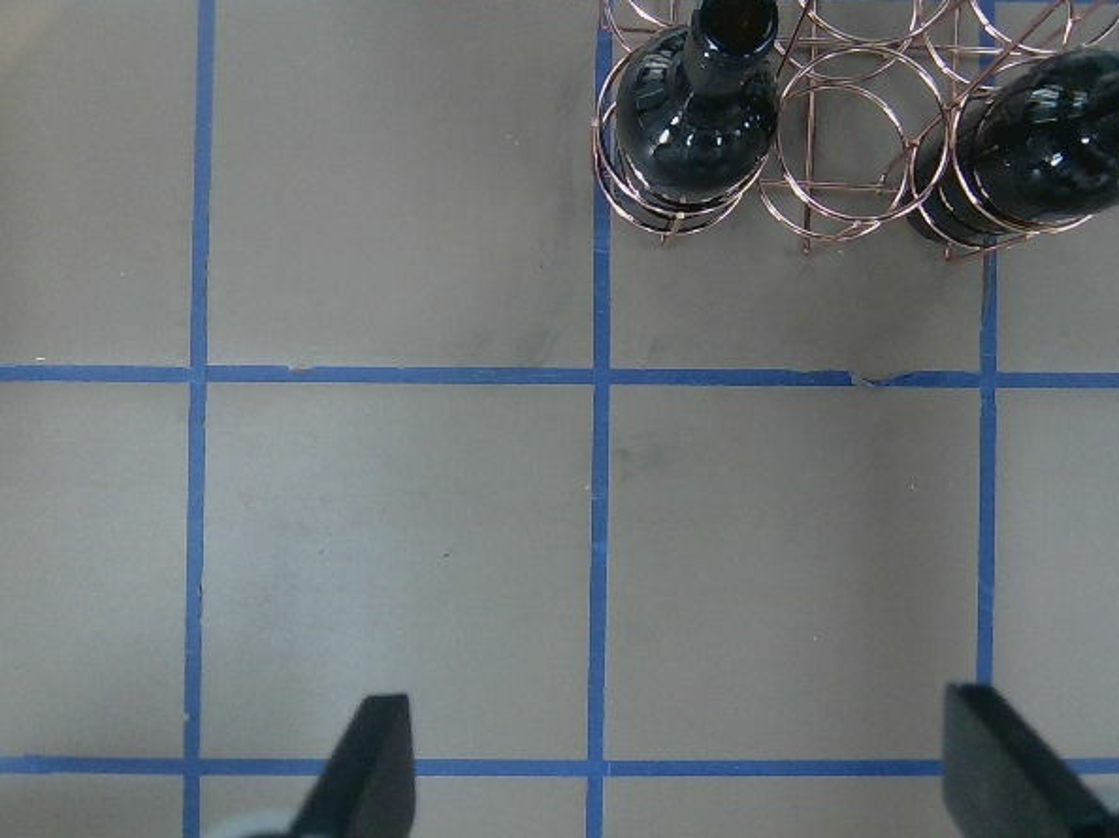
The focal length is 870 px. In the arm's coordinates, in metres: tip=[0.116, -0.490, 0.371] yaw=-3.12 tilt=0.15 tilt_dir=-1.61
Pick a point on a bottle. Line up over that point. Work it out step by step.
Bottle: at (1069, 140)
Going straight down, the gripper lands at: (624, 516)
Offset right in the picture ≈ 0.181 m
Offset up in the picture ≈ 0.167 m
Picture right, in the arm's axes = (cos(yaw), sin(yaw)) = (cos(-3.12), sin(-3.12)) = (-1.000, -0.022)
Picture up, in the arm's axes = (-sin(yaw), cos(yaw)) = (0.022, -1.000)
Move = offset right × picture right + offset up × picture up = 0.181 × (-1.000, -0.022) + 0.167 × (0.022, -1.000) = (-0.177, -0.171) m
Target = tip + move = (0.116, -0.490) + (-0.177, -0.171) = (-0.061, -0.661) m
Distance to move = √((-0.177)² + (-0.171)²) = 0.246 m
Lined up before moving (within 0.02 m)? 0.246 ≥ 0.02, so no
